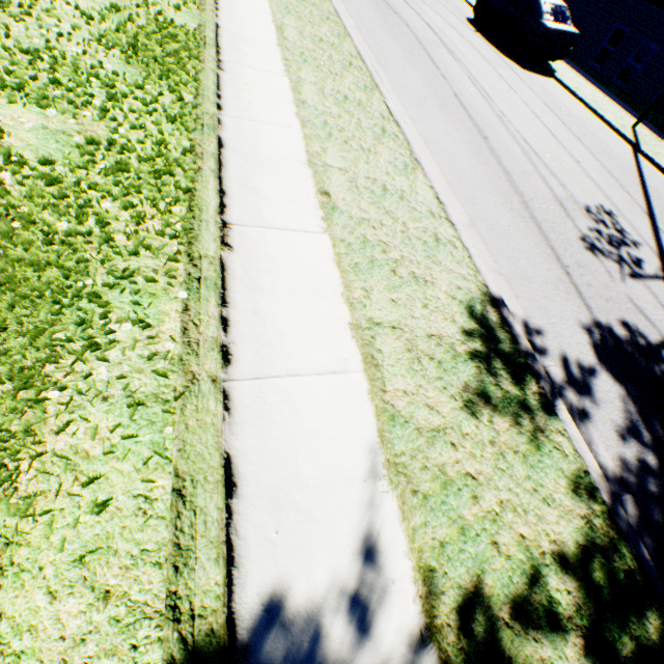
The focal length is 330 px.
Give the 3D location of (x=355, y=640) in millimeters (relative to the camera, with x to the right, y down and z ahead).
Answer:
(135, 1788, 1923)

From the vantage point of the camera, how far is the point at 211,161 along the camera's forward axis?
397 centimetres

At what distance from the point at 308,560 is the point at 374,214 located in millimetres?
3764

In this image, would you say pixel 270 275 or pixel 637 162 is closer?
pixel 270 275

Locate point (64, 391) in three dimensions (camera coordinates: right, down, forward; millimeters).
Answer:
(-1853, 414, 2303)

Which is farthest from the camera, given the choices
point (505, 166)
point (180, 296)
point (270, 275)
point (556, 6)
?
point (556, 6)

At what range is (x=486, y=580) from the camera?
2.28m

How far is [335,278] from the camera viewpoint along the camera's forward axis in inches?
137

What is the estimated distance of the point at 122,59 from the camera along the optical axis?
191 inches

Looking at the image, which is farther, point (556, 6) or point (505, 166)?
point (556, 6)

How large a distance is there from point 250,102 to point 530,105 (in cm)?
891

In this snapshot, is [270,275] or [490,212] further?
[490,212]

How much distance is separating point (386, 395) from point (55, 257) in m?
3.03

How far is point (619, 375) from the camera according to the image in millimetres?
4055

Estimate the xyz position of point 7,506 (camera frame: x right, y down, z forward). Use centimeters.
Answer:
(-184, 99, 188)

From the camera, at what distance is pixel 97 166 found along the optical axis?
3.56m

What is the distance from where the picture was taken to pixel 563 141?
8578 millimetres

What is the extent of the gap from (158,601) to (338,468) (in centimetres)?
128

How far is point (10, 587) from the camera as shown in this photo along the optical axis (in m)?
1.74

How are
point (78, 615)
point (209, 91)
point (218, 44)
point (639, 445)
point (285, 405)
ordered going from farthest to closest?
point (218, 44), point (209, 91), point (639, 445), point (285, 405), point (78, 615)

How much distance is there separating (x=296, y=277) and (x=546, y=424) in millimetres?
2809

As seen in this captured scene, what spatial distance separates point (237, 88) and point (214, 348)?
4.66m

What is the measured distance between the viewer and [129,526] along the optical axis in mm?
2002
